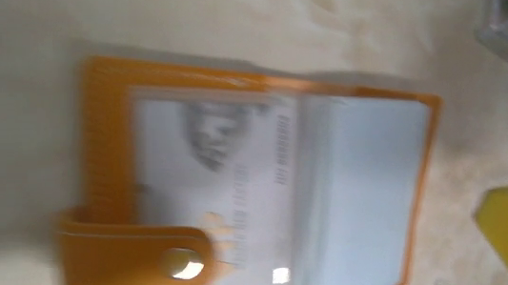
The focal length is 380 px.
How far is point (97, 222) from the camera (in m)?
0.108
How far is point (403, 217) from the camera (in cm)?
18.0
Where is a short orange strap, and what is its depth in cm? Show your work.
Pixel: (112, 262)
Edges: (60, 255), (213, 255)
Span in pixels = 213 − 60 = 153 px
Physical span ≈ 4.1 cm
Depth = focal length × physical span / span in pixels = 380 × 4.1 / 153 = 10.2 cm
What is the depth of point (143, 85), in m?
0.109
